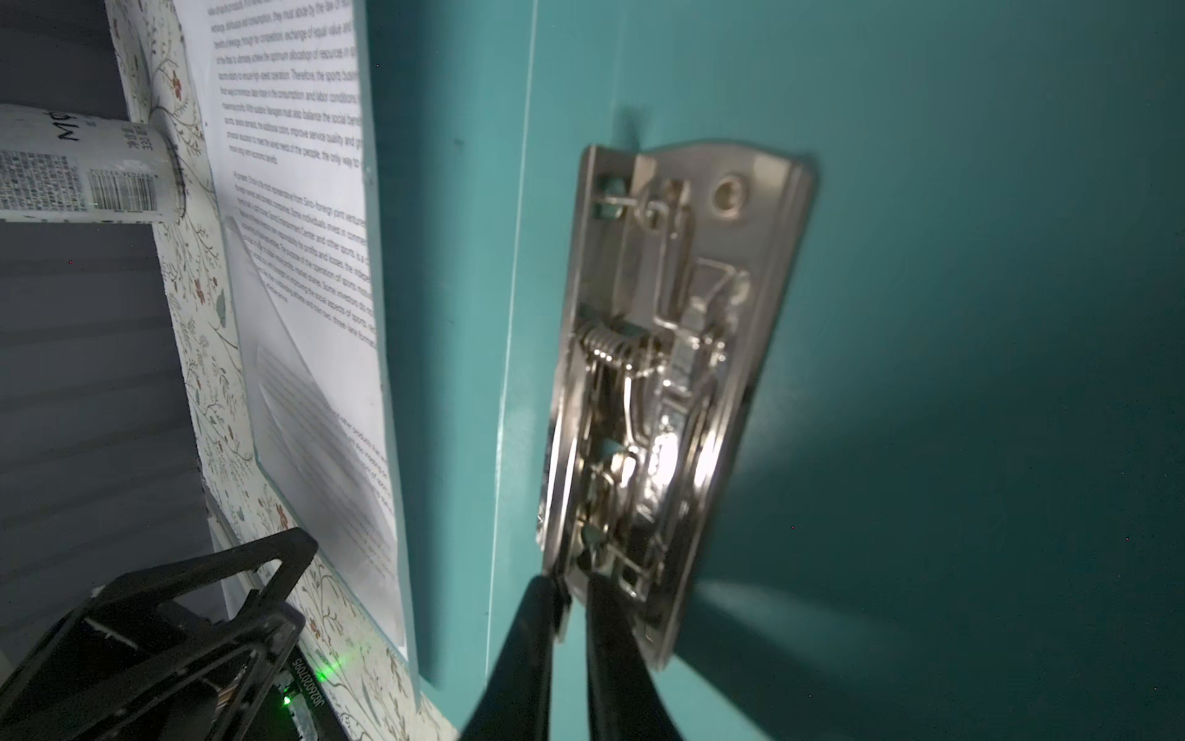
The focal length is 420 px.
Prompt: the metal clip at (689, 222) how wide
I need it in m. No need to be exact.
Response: 0.03 m

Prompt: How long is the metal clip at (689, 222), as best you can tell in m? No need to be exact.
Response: 0.09 m

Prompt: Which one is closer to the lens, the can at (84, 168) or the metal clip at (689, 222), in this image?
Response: the metal clip

